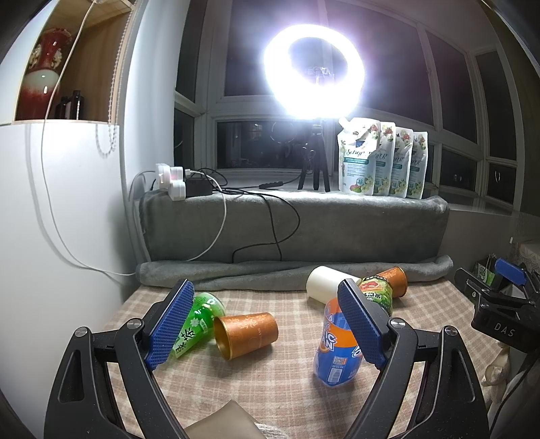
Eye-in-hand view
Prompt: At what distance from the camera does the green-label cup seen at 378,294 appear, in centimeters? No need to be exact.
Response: 28 cm

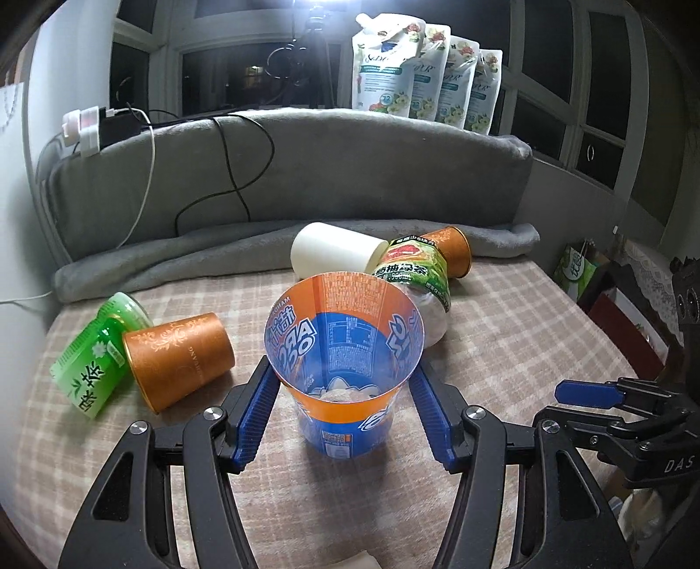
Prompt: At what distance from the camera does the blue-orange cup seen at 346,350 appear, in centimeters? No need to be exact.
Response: 14 cm

